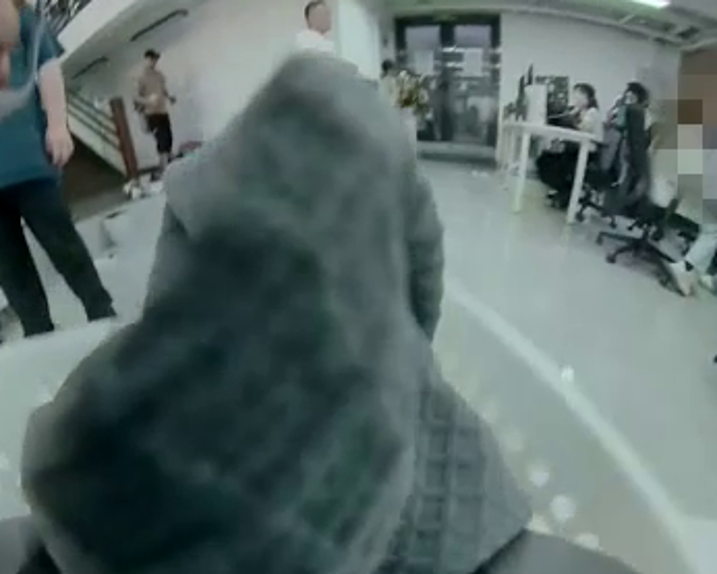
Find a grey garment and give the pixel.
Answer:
[247,369]

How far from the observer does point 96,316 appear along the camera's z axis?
41.38 inches

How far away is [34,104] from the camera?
61.8 centimetres

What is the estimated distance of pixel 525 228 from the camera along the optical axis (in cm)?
248.3

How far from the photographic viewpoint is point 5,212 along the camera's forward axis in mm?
647

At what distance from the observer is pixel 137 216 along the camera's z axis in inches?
87.79

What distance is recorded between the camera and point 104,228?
2026 millimetres

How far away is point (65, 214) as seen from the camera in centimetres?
84.2
